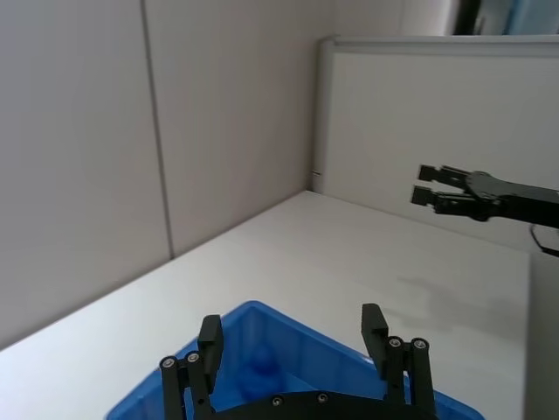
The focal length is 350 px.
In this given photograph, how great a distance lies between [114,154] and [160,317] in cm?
22.2

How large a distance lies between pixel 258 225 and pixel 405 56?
1.426 feet

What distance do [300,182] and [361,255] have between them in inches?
12.39

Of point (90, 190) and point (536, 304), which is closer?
point (90, 190)

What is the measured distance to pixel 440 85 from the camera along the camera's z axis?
0.64 m

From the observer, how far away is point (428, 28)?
1.20 meters

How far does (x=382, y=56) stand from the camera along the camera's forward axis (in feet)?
2.23

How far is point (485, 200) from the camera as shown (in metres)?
0.36

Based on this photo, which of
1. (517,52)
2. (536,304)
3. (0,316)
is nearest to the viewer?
(0,316)

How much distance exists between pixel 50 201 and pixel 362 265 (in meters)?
0.46

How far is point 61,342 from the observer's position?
0.40 meters

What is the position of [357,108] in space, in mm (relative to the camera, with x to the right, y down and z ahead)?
(166, -207, 742)

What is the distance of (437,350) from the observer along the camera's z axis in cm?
42.0

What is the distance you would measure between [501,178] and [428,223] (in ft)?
0.54

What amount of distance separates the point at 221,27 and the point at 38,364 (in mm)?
511

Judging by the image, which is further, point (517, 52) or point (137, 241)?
point (517, 52)

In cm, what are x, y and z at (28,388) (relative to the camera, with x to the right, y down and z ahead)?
(-25.8, 18.7, 34.8)

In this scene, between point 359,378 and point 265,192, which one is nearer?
point 359,378

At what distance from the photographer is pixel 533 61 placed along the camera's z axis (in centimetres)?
54.8

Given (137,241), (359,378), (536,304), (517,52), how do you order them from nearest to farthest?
(359,378)
(137,241)
(517,52)
(536,304)

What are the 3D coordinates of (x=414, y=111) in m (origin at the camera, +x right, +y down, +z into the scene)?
(0.263, -0.184, 0.676)

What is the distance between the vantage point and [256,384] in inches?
14.05

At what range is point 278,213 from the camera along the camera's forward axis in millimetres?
757
